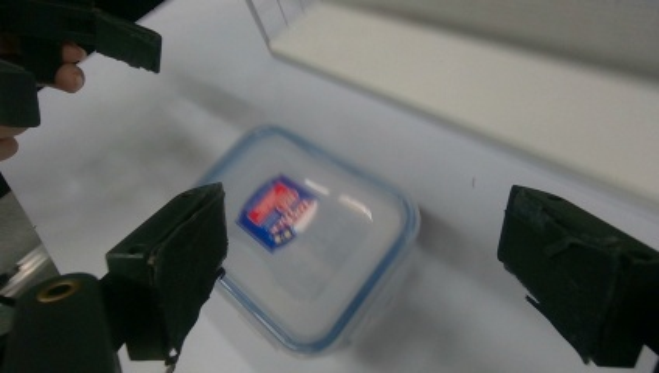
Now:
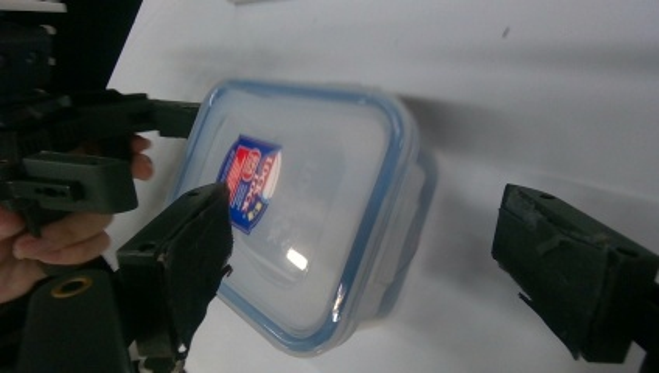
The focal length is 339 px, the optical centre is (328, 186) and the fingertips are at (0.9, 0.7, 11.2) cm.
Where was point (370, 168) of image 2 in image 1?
[387, 239]
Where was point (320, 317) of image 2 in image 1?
[321, 331]
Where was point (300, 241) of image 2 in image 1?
[318, 272]
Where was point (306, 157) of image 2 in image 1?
[339, 214]
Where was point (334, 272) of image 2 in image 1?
[342, 302]
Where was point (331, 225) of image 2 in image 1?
[346, 268]
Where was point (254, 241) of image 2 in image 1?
[276, 261]
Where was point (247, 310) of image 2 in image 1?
[253, 312]
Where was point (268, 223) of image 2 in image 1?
[294, 250]
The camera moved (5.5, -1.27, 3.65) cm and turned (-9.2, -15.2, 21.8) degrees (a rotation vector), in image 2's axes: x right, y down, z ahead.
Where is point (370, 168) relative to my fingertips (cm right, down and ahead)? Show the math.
In image 1: (387, 239)
Lens distortion: small
Corrected for the turn = (387, 239) rotated by (9.2, 15.2, -21.8) degrees = (491, 142)
Disparity in x = 491 - 370 = 121 px
Pixels from centre = 491 - 328 = 163 px
Depth = (focal length * move right - pixels from centre * move ahead) / disparity = (339 * 5.5 - 163 * 3.65) / 121 = (1864.5 - 594.95) / 121 = 1269.55 / 121 = 10.5 cm
Right of the camera = (x - centre x) * depth / focal length = (370 - 328) * 10.5 / 339 = 1.3 cm
Down from the camera = (y - centre y) * depth / focal length = (168 - 186) * 10.5 / 339 = -0.6 cm
From the fingertips = (right, down, depth) - fingertips = (1.3, -0.6, 10.5) - (0.9, 0.7, 11.2) = (0.4, -1.3, -0.7) cm
Between the fingers? maybe
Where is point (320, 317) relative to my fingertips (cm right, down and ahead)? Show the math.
In image 1: (321, 331)
Lens distortion: small
Corrected for the turn = (321, 331) rotated by (9.2, 15.2, -21.8) degrees = (454, 252)
Disparity in x = 454 - 320 = 134 px
Pixels from centre = 454 - 328 = 126 px
Depth = (focal length * move right - pixels from centre * move ahead) / disparity = (339 * 5.5 - 126 * 3.65) / 134 = (1864.5 - 459.9) / 134 = 1404.6 / 134 = 10.5 cm
Right of the camera = (x - centre x) * depth / focal length = (320 - 328) * 10.5 / 339 = -0.2 cm
Down from the camera = (y - centre y) * depth / focal length = (317 - 186) * 10.5 / 339 = 4.1 cm
From the fingertips = (right, down, depth) - fingertips = (-0.2, 4.1, 10.5) - (0.9, 0.7, 11.2) = (-1.1, 3.4, -0.7) cm
Between the fingers? no
